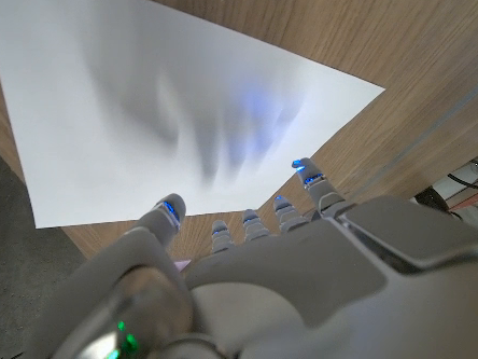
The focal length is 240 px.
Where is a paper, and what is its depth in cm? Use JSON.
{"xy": [163, 106], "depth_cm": 16.7}
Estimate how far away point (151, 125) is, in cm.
17.8
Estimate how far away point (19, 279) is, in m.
0.852
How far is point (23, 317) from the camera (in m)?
0.804
